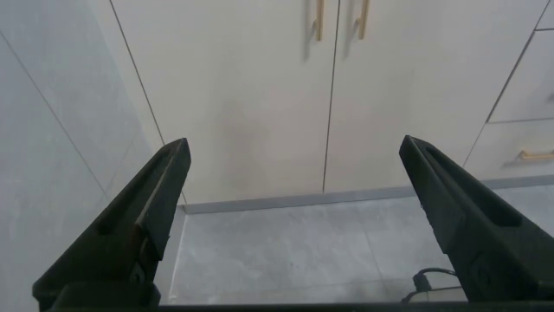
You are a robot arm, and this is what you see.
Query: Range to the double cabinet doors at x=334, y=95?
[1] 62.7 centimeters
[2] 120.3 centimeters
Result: 1
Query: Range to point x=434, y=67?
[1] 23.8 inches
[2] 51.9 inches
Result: 1
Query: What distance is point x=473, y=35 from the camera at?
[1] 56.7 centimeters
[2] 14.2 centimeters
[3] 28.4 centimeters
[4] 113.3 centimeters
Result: 1
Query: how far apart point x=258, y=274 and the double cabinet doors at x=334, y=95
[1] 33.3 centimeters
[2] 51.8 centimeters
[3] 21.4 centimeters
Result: 2
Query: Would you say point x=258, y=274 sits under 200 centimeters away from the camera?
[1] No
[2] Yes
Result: 2
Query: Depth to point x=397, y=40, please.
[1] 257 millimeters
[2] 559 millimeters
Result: 2
